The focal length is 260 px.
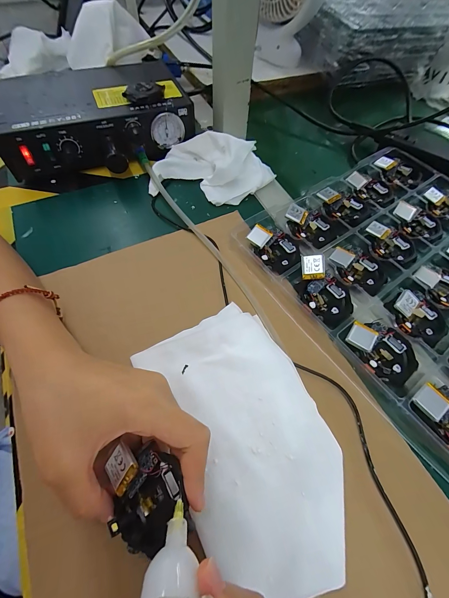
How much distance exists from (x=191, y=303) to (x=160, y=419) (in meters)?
0.195

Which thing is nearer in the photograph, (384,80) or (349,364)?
(349,364)

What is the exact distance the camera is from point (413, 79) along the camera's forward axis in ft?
1.730

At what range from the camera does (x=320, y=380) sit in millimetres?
221

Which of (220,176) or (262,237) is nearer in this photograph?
(262,237)

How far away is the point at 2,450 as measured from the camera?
324mm

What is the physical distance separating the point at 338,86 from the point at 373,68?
6.6 centimetres

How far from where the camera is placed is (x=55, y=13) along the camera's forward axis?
1.432 feet

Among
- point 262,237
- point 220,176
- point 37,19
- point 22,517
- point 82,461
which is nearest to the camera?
point 82,461

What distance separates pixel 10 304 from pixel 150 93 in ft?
0.991

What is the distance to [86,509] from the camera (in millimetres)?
149

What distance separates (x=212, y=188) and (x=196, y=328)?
20.2cm

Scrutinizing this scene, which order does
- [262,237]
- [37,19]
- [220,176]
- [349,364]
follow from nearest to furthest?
[349,364]
[262,237]
[220,176]
[37,19]

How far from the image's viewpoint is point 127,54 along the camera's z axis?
1.179 ft

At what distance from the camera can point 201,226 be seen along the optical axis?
31.1cm

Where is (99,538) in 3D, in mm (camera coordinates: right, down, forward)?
(-81, 155, 171)

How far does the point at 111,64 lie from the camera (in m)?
0.381

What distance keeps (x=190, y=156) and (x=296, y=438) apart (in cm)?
35.9

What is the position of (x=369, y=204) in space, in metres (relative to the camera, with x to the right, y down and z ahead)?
(0.182, -0.119, 0.332)

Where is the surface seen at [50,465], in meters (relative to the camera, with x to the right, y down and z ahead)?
(-0.090, 0.087, 0.137)

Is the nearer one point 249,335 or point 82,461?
point 82,461

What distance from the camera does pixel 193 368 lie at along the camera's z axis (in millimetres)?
223

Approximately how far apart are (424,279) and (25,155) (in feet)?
1.517
